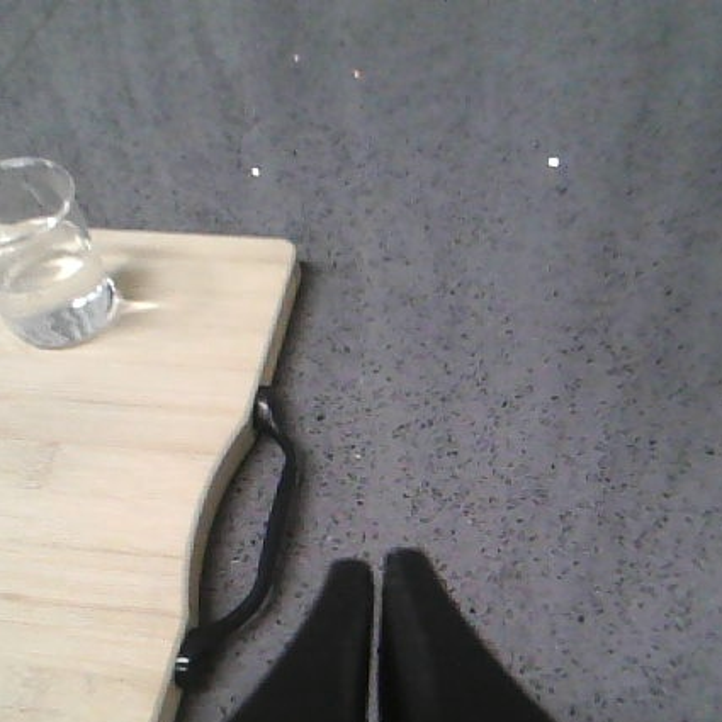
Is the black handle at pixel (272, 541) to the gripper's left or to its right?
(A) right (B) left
(B) left
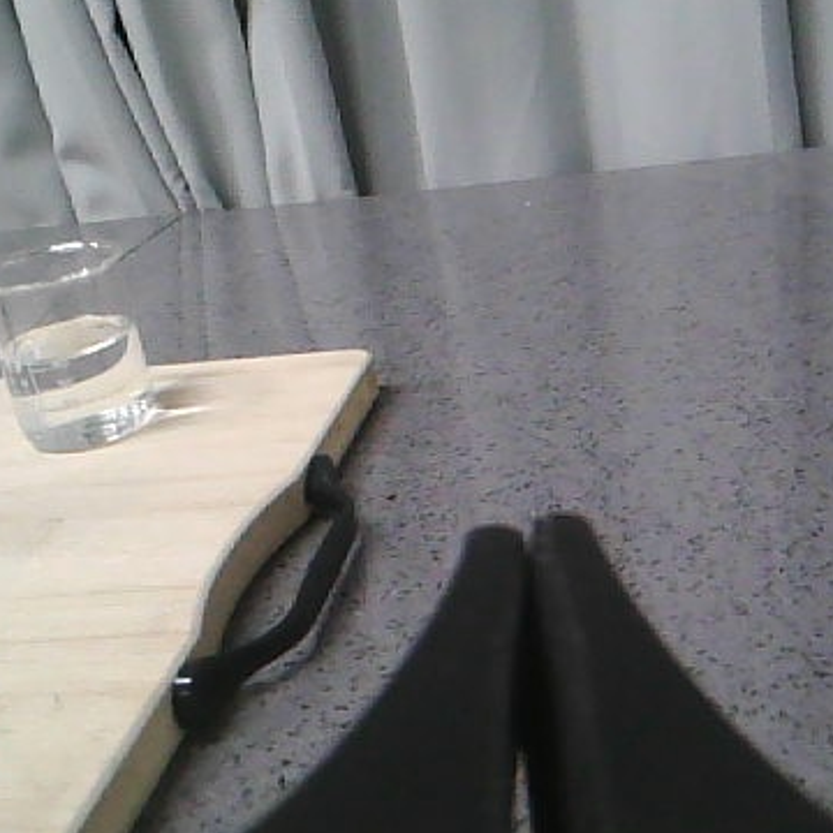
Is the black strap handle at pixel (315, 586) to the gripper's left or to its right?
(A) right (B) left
(B) left
